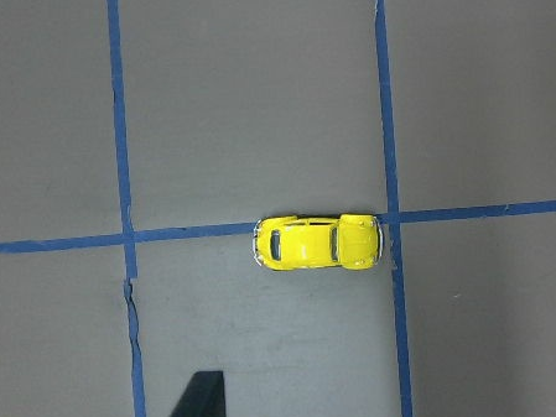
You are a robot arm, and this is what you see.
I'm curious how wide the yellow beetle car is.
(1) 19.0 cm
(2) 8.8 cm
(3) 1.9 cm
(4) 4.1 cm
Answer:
4
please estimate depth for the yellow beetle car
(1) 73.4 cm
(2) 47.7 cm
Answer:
2
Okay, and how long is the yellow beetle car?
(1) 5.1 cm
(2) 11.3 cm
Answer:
2
